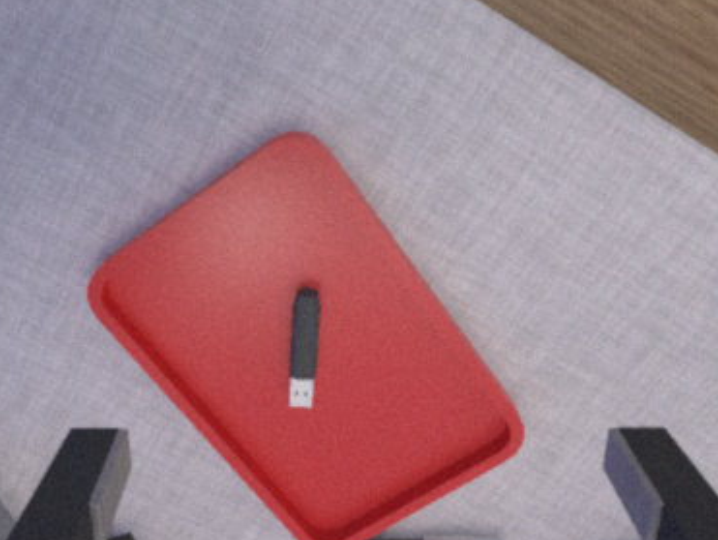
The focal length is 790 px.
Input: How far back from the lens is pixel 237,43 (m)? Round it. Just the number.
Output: 0.25
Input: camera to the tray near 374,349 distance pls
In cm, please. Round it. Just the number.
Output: 29
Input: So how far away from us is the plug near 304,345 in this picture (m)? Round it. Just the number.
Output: 0.28
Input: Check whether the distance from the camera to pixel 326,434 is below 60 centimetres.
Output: Yes
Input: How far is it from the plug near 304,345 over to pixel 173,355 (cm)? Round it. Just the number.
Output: 5
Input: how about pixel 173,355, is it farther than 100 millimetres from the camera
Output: Yes
